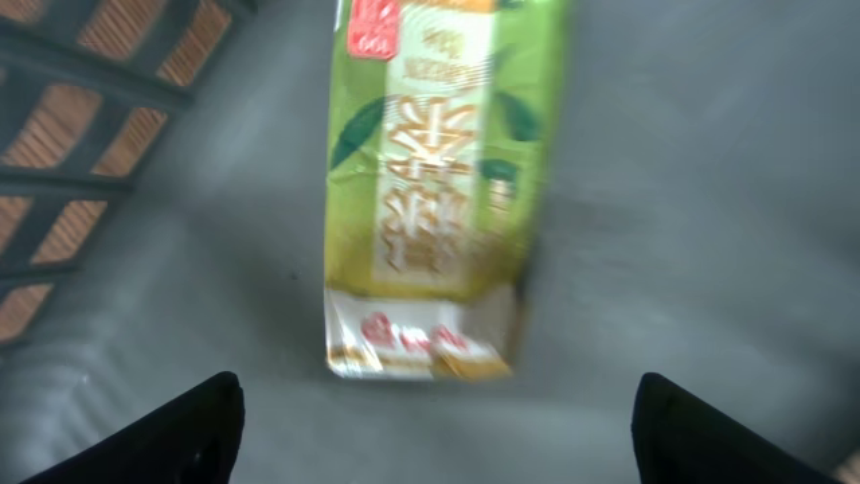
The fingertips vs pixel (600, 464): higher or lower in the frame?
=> Higher.
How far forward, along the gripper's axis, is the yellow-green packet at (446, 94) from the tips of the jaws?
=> Approx. 44mm.
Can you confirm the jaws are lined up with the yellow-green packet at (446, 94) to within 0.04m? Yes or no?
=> No.
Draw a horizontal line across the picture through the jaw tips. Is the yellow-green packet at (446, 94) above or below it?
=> Above.
